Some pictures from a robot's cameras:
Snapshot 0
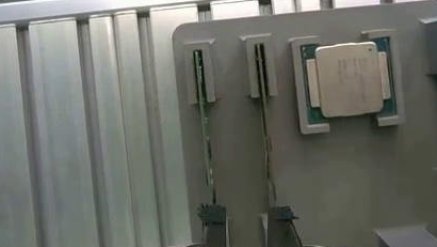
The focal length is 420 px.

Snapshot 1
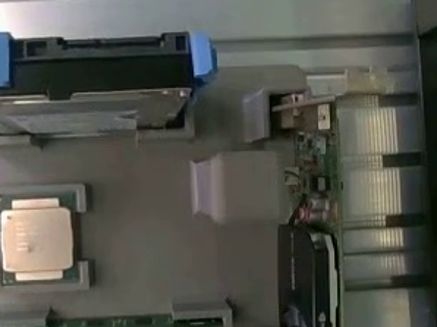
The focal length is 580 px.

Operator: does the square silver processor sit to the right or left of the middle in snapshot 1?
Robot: left
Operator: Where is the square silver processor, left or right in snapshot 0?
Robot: right
